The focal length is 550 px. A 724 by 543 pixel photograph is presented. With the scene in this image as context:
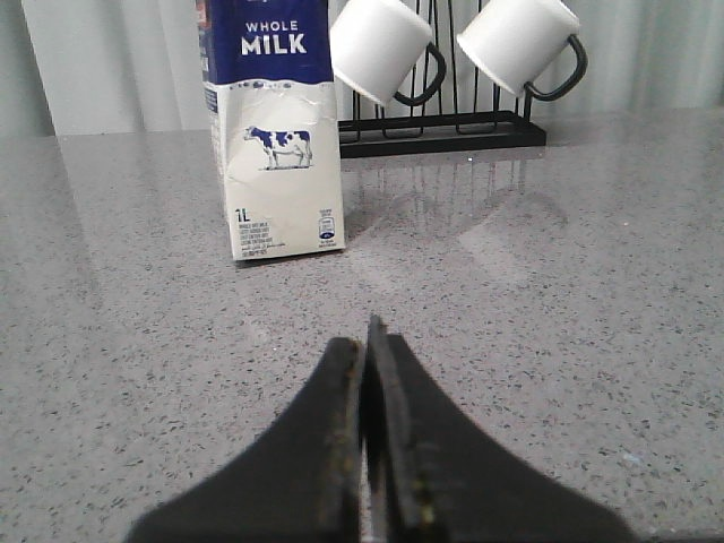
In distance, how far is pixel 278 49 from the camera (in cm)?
31.0

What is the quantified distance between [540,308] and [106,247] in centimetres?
29.9

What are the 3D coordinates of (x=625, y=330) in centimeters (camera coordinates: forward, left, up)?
(27.2, -12.8, -4.1)

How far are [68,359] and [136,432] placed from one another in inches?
2.95

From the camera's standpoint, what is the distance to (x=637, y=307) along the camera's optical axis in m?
0.292

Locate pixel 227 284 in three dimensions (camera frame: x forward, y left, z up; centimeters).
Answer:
(33.7, 8.2, -2.3)

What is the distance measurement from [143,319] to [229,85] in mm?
138

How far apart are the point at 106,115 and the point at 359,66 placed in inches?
16.35

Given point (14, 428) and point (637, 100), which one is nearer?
point (14, 428)

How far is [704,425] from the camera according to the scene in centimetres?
21.2

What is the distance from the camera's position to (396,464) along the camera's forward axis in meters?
0.074

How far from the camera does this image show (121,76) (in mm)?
735

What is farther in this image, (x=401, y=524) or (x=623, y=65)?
(x=623, y=65)

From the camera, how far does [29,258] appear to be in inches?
15.29

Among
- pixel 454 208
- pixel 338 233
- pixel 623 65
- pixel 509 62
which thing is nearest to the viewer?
pixel 338 233

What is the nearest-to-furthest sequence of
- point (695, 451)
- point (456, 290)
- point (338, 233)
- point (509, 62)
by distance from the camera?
point (695, 451) < point (456, 290) < point (338, 233) < point (509, 62)

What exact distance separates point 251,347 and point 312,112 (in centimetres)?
14.1

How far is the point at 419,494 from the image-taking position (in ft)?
0.210

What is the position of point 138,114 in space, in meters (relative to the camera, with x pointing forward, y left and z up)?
(0.763, 0.307, 0.180)

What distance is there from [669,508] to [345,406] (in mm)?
149

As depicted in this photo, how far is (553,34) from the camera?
0.521 m

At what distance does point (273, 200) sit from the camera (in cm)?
34.0

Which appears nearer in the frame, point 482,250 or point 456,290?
point 456,290
